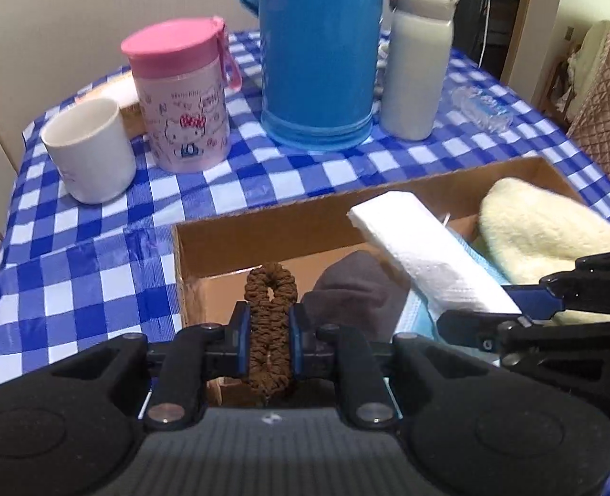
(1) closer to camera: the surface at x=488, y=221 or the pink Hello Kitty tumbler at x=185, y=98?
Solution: the surface at x=488, y=221
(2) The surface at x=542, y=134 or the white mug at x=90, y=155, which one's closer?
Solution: the white mug at x=90, y=155
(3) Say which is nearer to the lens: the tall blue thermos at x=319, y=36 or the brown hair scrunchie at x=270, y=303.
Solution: the brown hair scrunchie
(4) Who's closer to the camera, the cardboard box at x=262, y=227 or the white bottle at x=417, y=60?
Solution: the cardboard box
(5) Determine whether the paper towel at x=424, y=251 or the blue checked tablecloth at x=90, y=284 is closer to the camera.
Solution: the paper towel
